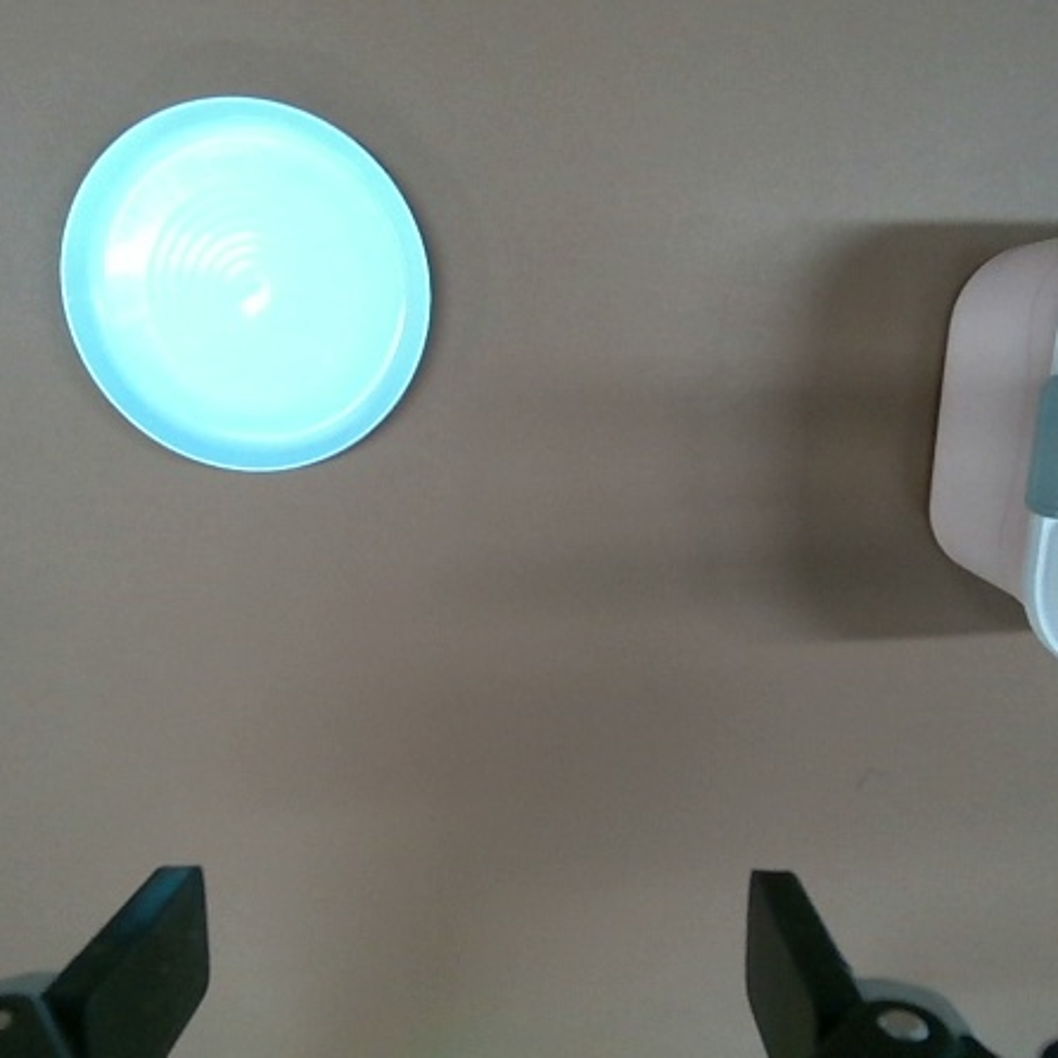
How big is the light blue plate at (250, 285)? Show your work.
Actual size ≈ 18.5 cm
Edge pixels: (245, 98), (245, 468)
Size in the image = 468 - 98 = 370 px
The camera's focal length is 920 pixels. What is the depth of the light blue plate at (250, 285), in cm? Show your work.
Distance from the camera = focal length × actual size / size in the image = 920 × 18.5 / 370 = 46.0 cm
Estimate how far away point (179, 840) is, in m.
0.570
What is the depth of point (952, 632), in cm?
61.1
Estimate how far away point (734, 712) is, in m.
0.604
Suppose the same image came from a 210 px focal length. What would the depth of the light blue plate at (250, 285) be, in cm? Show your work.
Distance from the camera = focal length × actual size / size in the image = 210 × 18.5 / 370 = 10.5 cm
